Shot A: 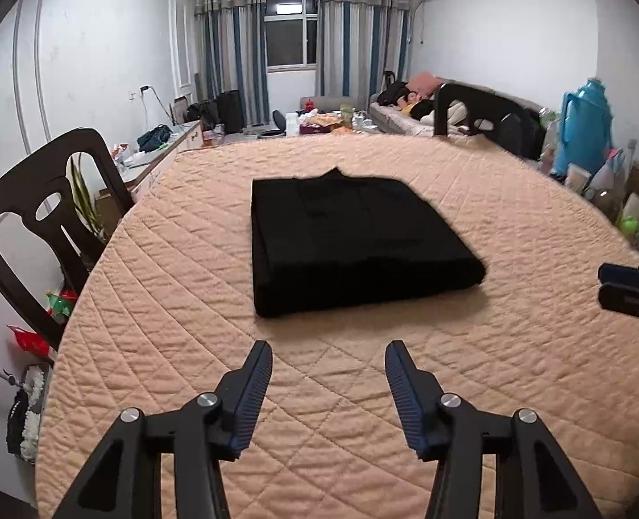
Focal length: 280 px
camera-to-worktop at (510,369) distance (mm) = 169
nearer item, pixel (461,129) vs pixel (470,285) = pixel (470,285)
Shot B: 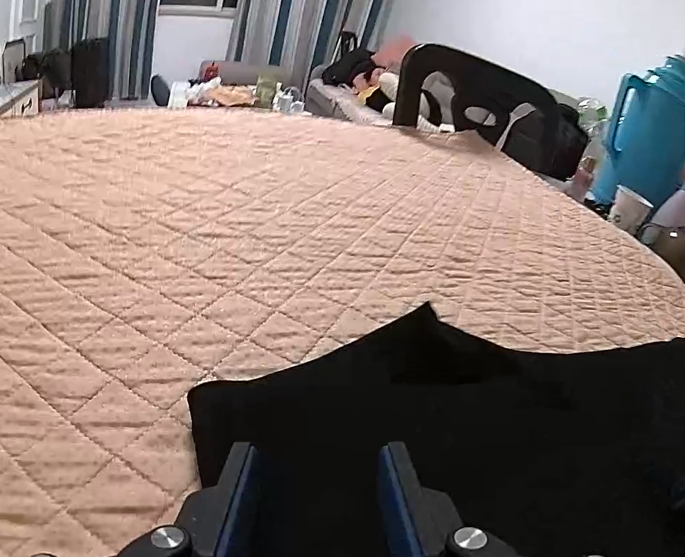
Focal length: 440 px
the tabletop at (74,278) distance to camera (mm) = 222
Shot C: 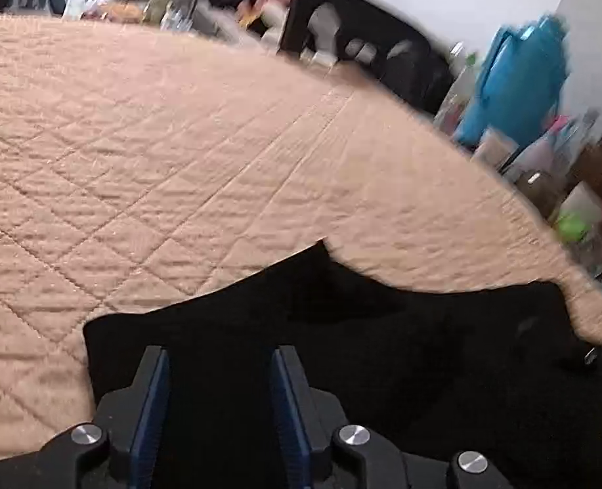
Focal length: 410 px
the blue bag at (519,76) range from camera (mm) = 677
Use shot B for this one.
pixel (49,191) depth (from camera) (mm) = 300
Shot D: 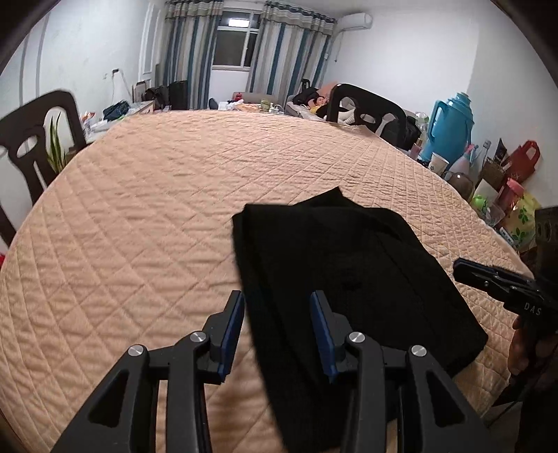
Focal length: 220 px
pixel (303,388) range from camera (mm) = 99
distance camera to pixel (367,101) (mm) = 665
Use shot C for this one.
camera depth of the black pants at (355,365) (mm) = 179
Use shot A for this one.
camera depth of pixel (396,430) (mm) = 145
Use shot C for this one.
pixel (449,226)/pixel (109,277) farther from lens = pixel (449,226)
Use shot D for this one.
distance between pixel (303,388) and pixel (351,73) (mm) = 4034
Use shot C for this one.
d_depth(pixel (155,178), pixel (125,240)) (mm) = 51
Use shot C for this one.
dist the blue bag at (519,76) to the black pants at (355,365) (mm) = 760
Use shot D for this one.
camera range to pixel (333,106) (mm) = 648
